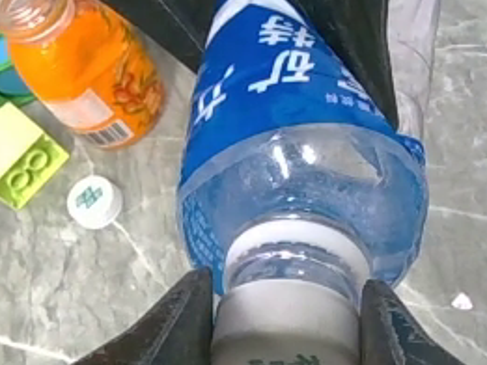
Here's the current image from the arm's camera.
Centring the white cap at (94,200) horizontally in the photo means moving it to the right.
The white cap at (94,200) is the target; the vertical direction the bottle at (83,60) needs to travel in the image is down.
The direction the bottle must move sideways to be horizontally centred in the image is right.
